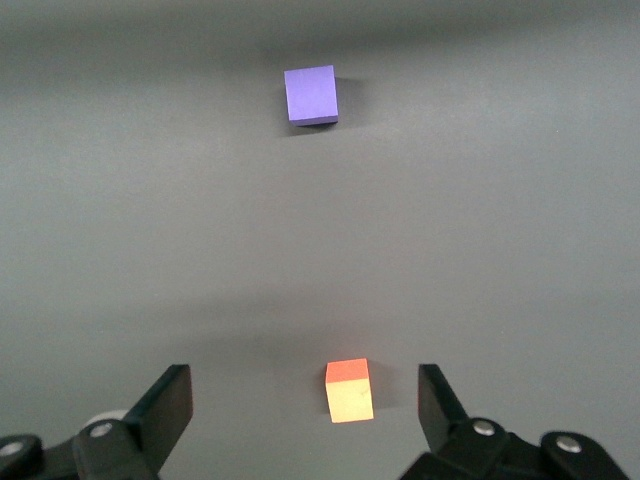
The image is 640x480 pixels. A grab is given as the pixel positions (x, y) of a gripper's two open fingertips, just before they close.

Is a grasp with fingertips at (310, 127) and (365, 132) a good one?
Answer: No

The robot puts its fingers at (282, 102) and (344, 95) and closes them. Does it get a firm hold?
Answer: Yes

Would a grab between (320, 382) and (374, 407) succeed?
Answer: Yes

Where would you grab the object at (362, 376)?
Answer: [[322, 391], [377, 385]]

